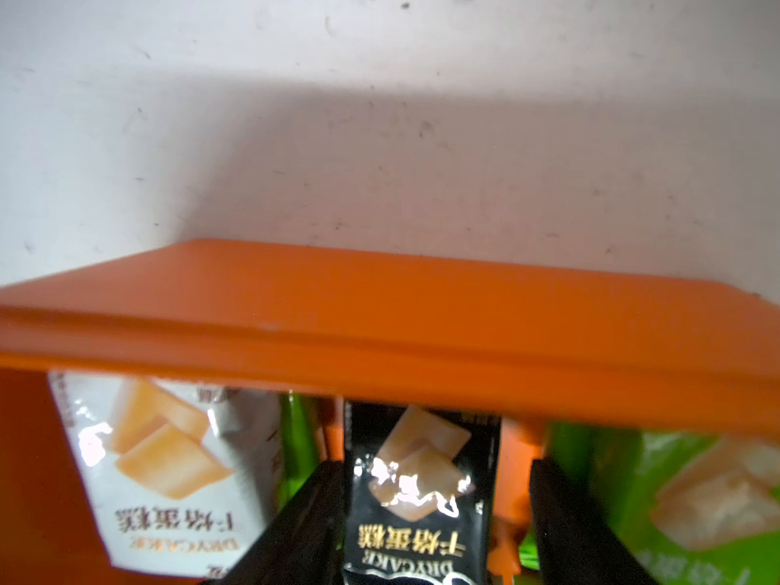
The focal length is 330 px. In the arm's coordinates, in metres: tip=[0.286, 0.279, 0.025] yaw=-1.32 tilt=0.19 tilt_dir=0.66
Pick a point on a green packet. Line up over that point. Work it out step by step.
Green packet: pixel (711, 504)
Where the gripper would land: (435, 477)
Gap right in the picture ~ 0.061 m
Gap up in the picture ~ 0.013 m (as if seen from straight overhead; perspective puts the point's pixel below the landing spot)
Picture right, in the arm's axes = (cos(yaw), sin(yaw)) = (cos(-1.32), sin(-1.32)) = (0.248, -0.969)
Picture up, in the arm's axes = (-sin(yaw), cos(yaw)) = (0.969, 0.248)
Move = gap right * picture right + gap up * picture up = 0.061 * (0.248, -0.969) + 0.013 * (0.969, 0.248) = (0.028, -0.056) m
Target = tip + move = (0.286, 0.279) + (0.028, -0.056) = (0.314, 0.223) m
Distance to move = sqrt(0.028**2 + (-0.056)**2) = 0.063 m
Lined up before moving (within 0.02 m)? 0.063 >= 0.02, so no
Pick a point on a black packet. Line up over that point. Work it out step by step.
Black packet: pixel (421, 456)
Where the gripper would land: (435, 477)
Gap right in the picture ~ -0.003 m
Gap up in the picture ~ 0.012 m
Picture right, in the arm's axes = (cos(yaw), sin(yaw)) = (cos(-1.32), sin(-1.32)) = (0.248, -0.969)
Picture up, in the arm's axes = (-sin(yaw), cos(yaw)) = (0.969, 0.248)
Move = gap right * picture right + gap up * picture up = -0.003 * (0.248, -0.969) + 0.012 * (0.969, 0.248) = (0.011, 0.006) m
Target = tip + move = (0.286, 0.279) + (0.011, 0.006) = (0.297, 0.285) m
Distance to move = sqrt(0.011**2 + 0.006**2) = 0.013 m
Lined up before moving (within 0.02 m)? 0.013 < 0.02, so yes
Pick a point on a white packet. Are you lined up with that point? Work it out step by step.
White packet: pixel (177, 449)
Where the gripper would land: (435, 477)
Gap right in the picture ~ -0.059 m
Gap up in the picture ~ 0.021 m
Picture right, in the arm's axes = (cos(yaw), sin(yaw)) = (cos(-1.32), sin(-1.32)) = (0.248, -0.969)
Picture up, in the arm's axes = (-sin(yaw), cos(yaw)) = (0.969, 0.248)
Move = gap right * picture right + gap up * picture up = -0.059 * (0.248, -0.969) + 0.021 * (0.969, 0.248) = (0.006, 0.062) m
Target = tip + move = (0.286, 0.279) + (0.006, 0.062) = (0.292, 0.341) m
Distance to move = sqrt(0.006**2 + 0.062**2) = 0.062 m
Lined up (within 0.02 m)? 0.062 >= 0.02, so no
